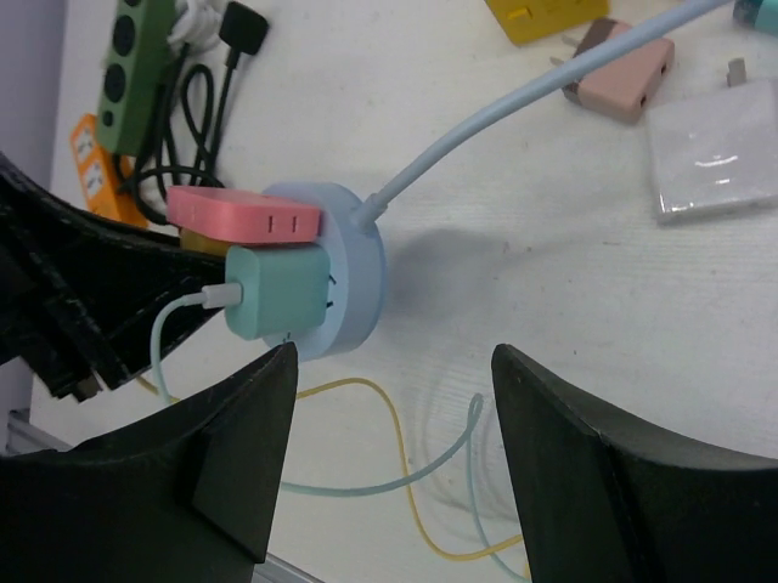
### from the fingertips to the round blue socket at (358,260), what's the x, y, z offset in mm? axes are x right, y down, z forward.
[-19, -37, 88]

### State the position of the teal plug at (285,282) relative to the fingertips of the gripper as x, y, z values in mm, with the camera axes being x right, y down, z forward.
[-50, -26, 69]

